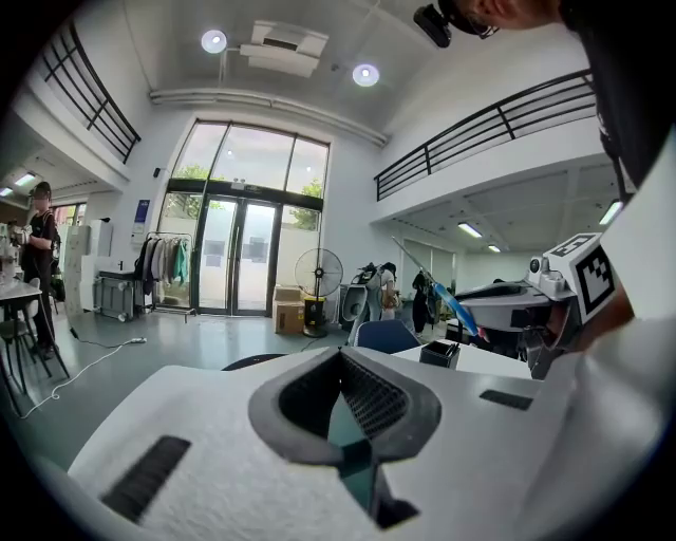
Prompt: Depth estimate for the spot at (257,135), please. A rough figure will do.
Response: 3.1 m

Prompt: Distance from the spot at (377,133) to the spot at (220,167)? A rough figure will do.
Response: 4.2 m

Prompt: how far the spot at (380,204) from the spot at (289,315)
A rough figure will do.
Response: 3.3 m

Prompt: Distance, the spot at (267,340) to the spot at (367,137)? A rough figure will do.
Response: 5.5 m

Prompt: For this image, determine the depth of the spot at (380,204). A rough figure will do.
Response: 3.8 m

